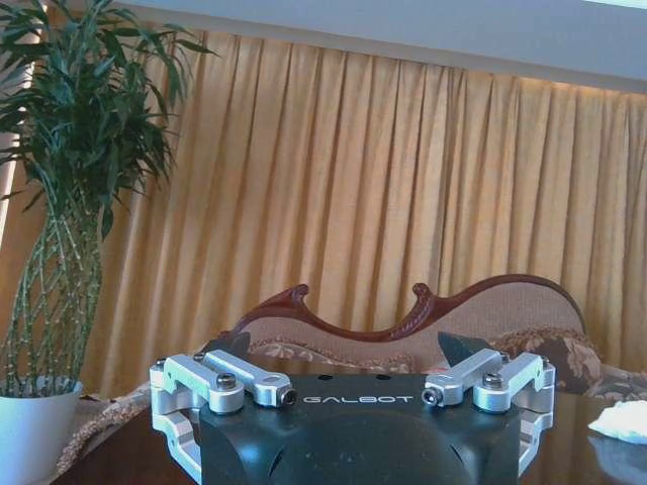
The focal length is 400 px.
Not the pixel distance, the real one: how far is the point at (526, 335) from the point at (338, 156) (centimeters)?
roughly 144.1 centimeters
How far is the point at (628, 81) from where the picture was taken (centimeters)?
roughly 236.4 centimeters
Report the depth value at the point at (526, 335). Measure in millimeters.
roughly 1602 millimeters
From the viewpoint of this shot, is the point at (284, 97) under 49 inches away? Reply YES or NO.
NO
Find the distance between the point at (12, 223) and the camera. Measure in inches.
roughly 90.9 inches
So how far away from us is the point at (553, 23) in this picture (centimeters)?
roughly 185.7 centimeters
